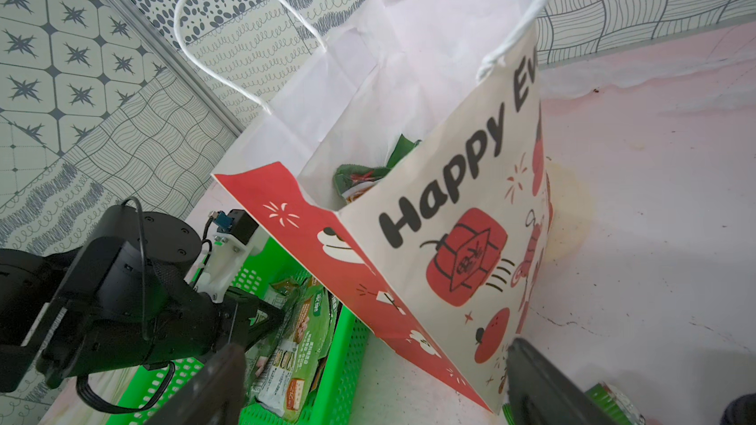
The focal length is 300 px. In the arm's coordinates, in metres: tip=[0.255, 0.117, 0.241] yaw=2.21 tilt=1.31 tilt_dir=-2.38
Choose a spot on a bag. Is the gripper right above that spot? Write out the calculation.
Bag: at (457, 200)
Spot straight below the gripper: below the picture
Offset right in the picture ≈ 0.036 m
Offset up in the picture ≈ 0.049 m
Picture right, in the arm's axes = (cos(yaw), sin(yaw)) = (cos(2.21), sin(2.21)) = (-0.597, 0.803)
Picture up, in the arm's axes = (-sin(yaw), cos(yaw)) = (-0.803, -0.597)
Move = offset right × picture right + offset up × picture up = 0.036 × (-0.597, 0.803) + 0.049 × (-0.803, -0.597) = (-0.061, 0.000) m
Goal = tip + move = (0.255, 0.117) + (-0.061, 0.000) = (0.194, 0.117) m
Length of the move = √((-0.061)² + 0.000²) = 0.061 m
Lined up (within 0.02 m)? 0.061 ≥ 0.02, so no
